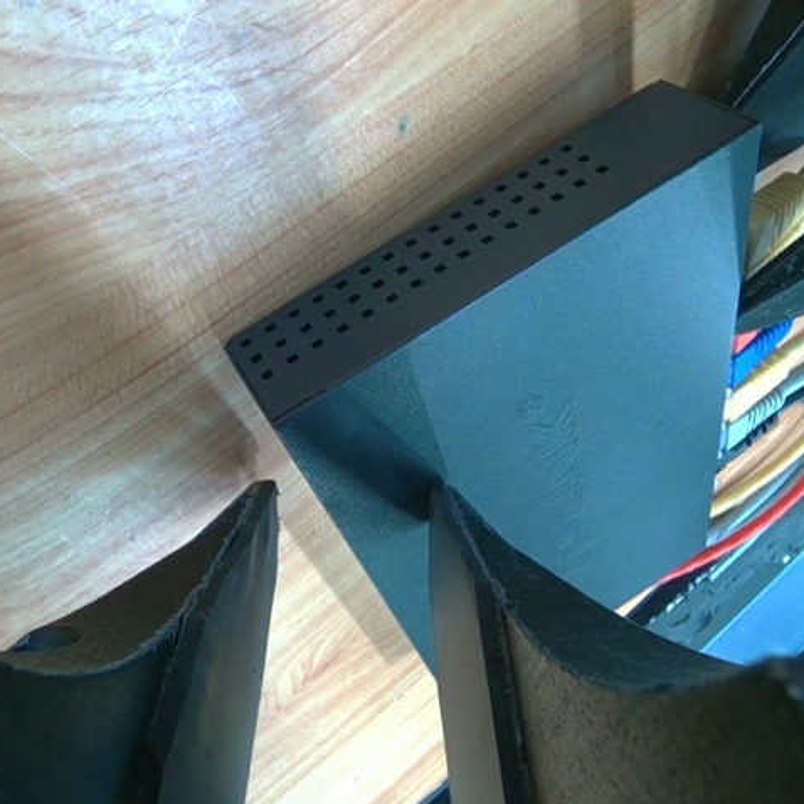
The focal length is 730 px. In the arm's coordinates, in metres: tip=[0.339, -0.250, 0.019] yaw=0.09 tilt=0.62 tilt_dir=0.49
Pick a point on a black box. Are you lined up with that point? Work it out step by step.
Black box: pixel (500, 362)
Going straight down, the gripper lands at: (349, 499)
Error right in the image: about 0.025 m
Error up in the image: about 0.032 m
Image right, in the arm's axes = (cos(yaw), sin(yaw)) = (cos(0.09), sin(0.09)) = (0.996, 0.090)
Image up, in the arm's axes = (-sin(yaw), cos(yaw)) = (-0.090, 0.996)
Move = error right * image right + error up * image up = 0.025 * (0.996, 0.090) + 0.032 * (-0.090, 0.996) = (0.022, 0.034) m
New position = tip + move = (0.339, -0.250) + (0.022, 0.034) = (0.361, -0.216) m
Length of the move = sqrt(0.022^2 + 0.034^2) = 0.040 m
Lined up (within 0.02 m)? 0.040 >= 0.02, so no
